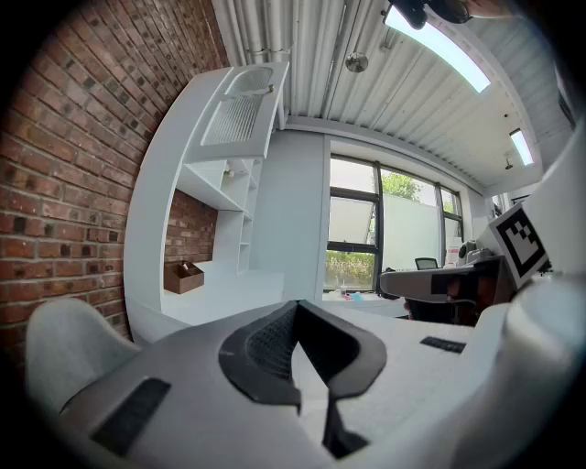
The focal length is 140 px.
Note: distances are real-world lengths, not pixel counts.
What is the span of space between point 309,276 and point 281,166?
146.1cm

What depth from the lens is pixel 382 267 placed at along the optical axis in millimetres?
1997

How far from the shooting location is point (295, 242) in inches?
65.22

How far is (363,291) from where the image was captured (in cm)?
198.4

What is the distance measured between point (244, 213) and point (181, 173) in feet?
2.199

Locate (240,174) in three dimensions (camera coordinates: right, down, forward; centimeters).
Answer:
(-45.3, -49.2, 106.1)

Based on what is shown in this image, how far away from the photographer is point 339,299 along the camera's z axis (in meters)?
1.659

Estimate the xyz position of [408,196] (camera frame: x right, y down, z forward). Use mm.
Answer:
(2216, -717, 2193)

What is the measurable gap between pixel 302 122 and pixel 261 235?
171.9cm

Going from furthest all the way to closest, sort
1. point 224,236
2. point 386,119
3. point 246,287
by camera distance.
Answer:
point 386,119 > point 224,236 > point 246,287

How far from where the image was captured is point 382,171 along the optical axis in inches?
86.00

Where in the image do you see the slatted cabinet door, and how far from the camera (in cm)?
(237, 120), 37.7 cm

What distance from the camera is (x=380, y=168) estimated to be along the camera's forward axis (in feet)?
6.876

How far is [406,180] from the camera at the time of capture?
2.211 meters

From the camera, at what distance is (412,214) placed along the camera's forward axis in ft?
7.105

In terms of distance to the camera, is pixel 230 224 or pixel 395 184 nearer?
pixel 230 224

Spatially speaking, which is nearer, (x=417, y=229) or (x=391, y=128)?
(x=391, y=128)

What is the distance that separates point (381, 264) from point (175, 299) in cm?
243.0
